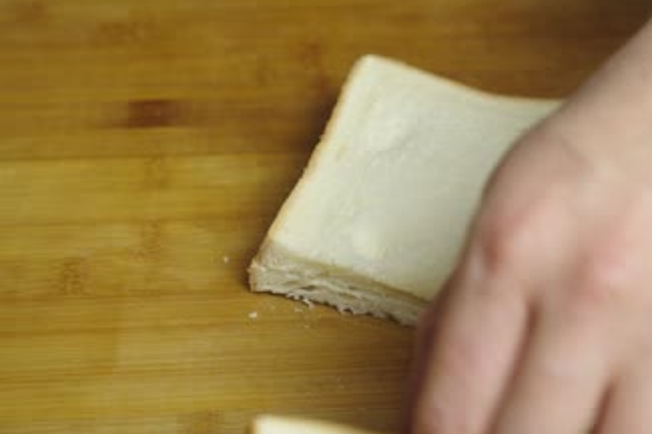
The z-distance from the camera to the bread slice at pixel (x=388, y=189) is 616mm.
